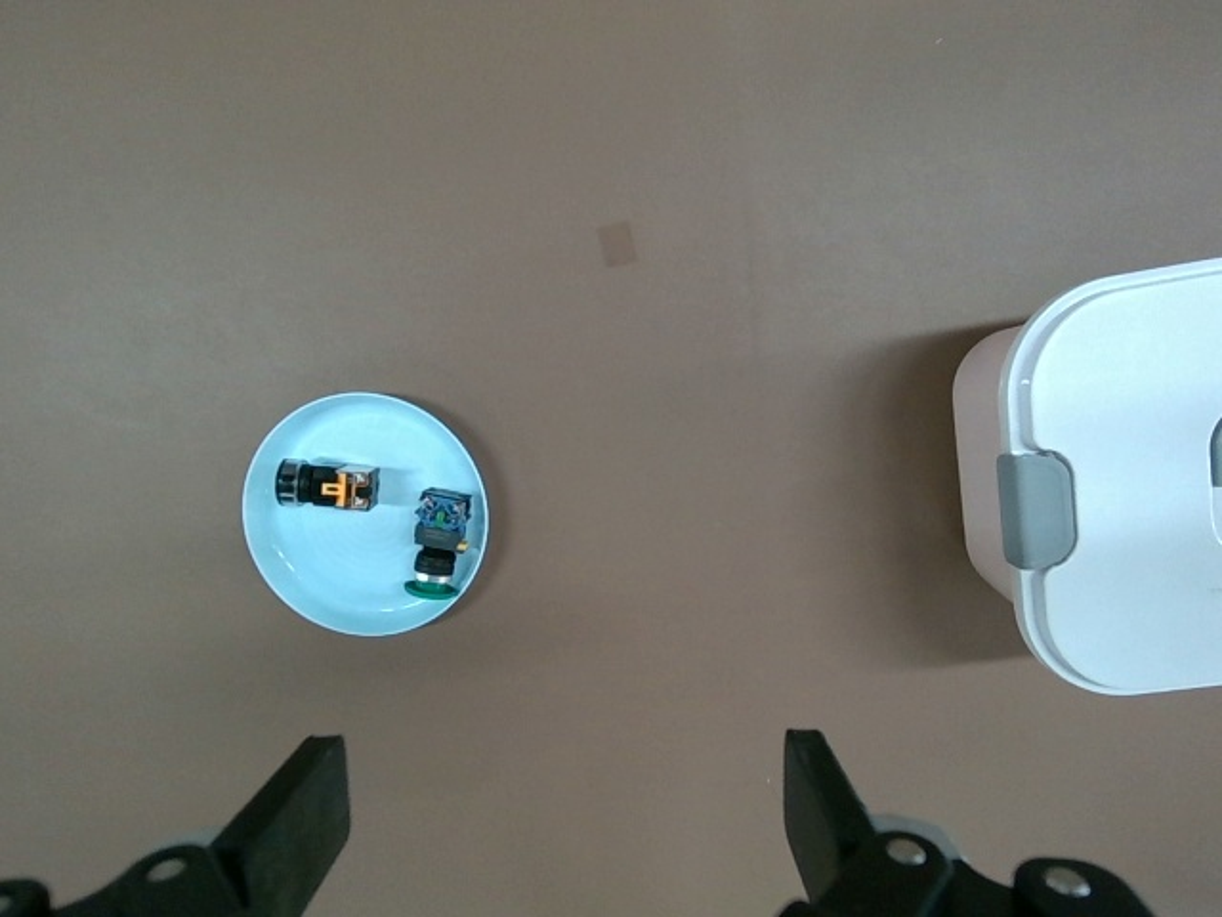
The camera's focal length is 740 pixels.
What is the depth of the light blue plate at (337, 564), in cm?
56.3
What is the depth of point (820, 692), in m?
0.58
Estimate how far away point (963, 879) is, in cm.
10.2
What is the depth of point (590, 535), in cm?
56.7
